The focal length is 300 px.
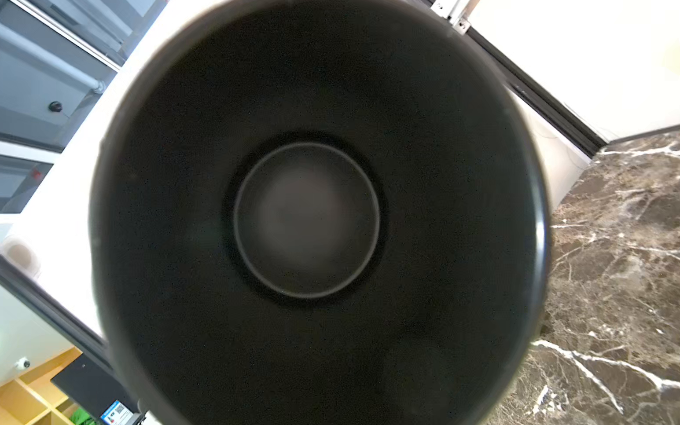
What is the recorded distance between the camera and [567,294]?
0.483 m

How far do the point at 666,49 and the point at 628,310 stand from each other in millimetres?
377

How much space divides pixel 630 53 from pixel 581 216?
0.259 metres

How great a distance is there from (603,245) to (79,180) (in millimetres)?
1029

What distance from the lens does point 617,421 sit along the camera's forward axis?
0.330 m

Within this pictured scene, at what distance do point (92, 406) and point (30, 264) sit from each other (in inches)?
14.20

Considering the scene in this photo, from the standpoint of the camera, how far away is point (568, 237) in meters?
0.562

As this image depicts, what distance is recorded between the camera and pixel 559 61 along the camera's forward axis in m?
0.601

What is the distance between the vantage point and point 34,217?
639 millimetres

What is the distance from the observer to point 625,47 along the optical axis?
0.505m

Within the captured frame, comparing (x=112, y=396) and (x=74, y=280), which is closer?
(x=74, y=280)

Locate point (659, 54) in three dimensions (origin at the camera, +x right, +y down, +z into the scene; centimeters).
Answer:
(49.3, -22.9, 48.3)

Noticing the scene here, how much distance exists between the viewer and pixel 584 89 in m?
0.611

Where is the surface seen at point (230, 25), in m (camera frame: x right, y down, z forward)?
(-0.022, -0.036, 0.059)

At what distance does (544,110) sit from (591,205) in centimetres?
23.1

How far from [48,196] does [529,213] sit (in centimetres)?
91.2

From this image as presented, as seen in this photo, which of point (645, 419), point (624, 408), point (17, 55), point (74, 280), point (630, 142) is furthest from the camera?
point (17, 55)

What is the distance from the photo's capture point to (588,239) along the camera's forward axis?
0.522m

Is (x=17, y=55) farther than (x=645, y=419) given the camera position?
Yes

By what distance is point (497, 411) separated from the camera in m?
0.452

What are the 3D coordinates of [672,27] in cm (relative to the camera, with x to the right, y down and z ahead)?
(47.2, -24.7, 44.5)

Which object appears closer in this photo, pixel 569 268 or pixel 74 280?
pixel 569 268

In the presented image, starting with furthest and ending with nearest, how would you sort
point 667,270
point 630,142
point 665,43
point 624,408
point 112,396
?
point 112,396 → point 630,142 → point 665,43 → point 667,270 → point 624,408
